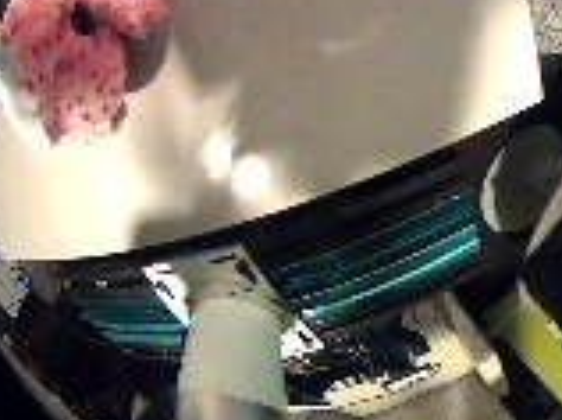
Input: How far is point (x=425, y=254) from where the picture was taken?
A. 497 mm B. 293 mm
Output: B
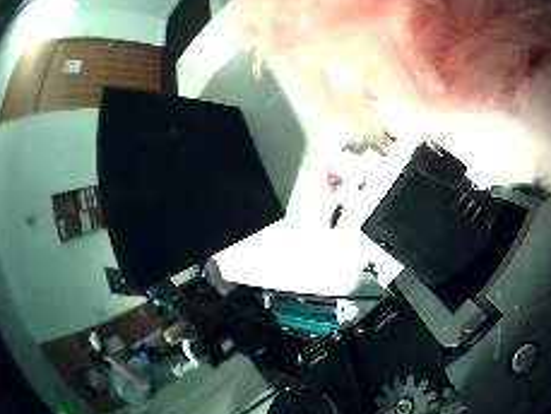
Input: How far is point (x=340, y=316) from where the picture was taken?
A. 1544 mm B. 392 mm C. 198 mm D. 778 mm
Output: B
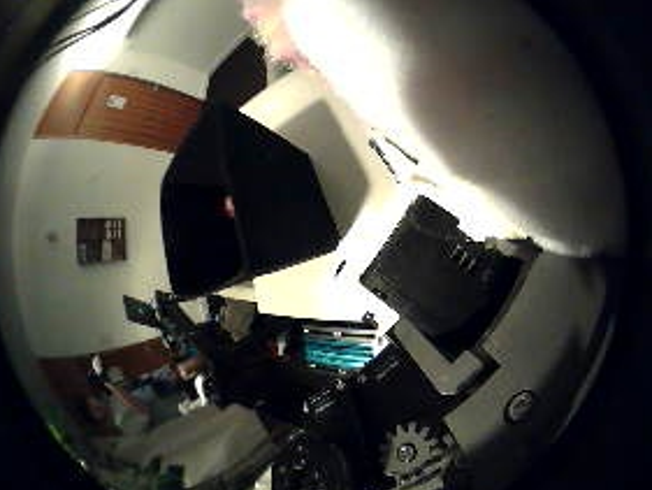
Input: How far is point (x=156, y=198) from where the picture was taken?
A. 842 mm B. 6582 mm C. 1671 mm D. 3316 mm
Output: C
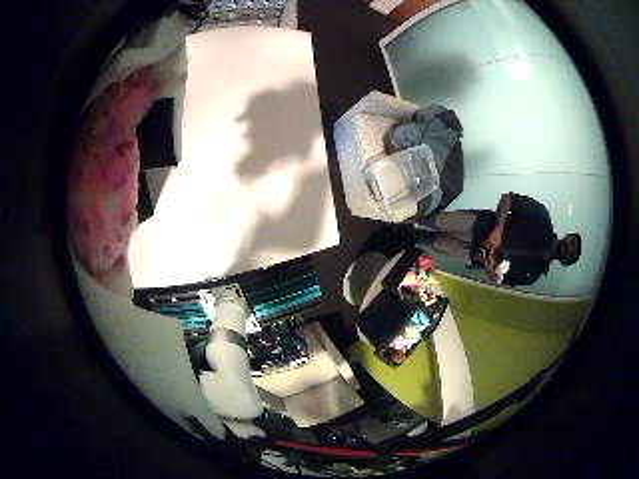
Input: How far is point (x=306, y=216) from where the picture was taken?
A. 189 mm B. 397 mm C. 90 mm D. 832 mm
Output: B
